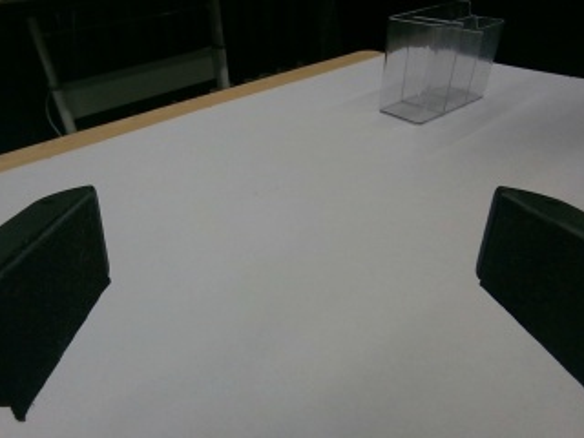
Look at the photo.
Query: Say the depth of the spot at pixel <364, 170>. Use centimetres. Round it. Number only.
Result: 37
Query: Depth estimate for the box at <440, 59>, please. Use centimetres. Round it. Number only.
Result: 42
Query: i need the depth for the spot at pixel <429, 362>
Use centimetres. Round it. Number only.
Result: 21
